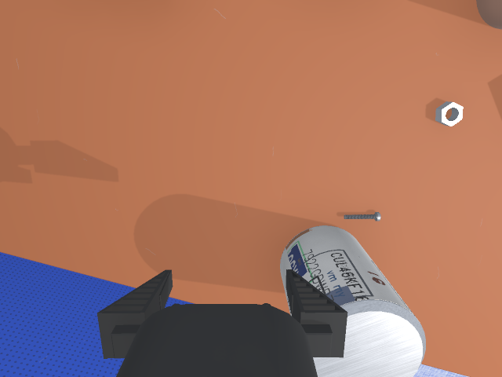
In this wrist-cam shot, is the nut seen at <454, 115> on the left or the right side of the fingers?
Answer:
right
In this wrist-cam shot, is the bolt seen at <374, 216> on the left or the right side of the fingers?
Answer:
right
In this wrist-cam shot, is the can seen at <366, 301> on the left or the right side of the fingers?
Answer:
right
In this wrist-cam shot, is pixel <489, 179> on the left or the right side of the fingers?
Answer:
right
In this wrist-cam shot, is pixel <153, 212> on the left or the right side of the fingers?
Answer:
left
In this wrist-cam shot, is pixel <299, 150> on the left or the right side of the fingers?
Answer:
right
